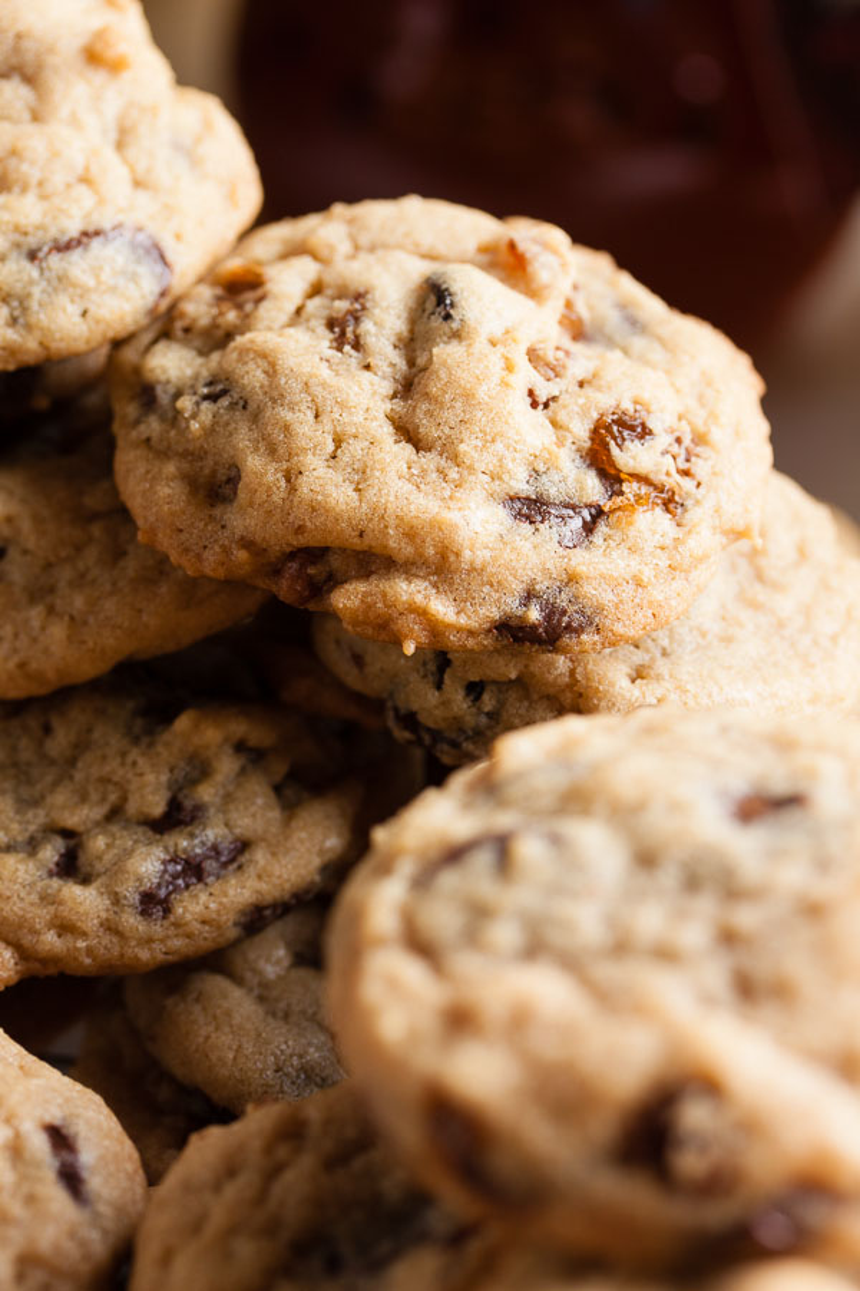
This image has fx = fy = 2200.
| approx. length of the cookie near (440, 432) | 0.06 m |
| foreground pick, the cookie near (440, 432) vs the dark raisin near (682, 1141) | The dark raisin |
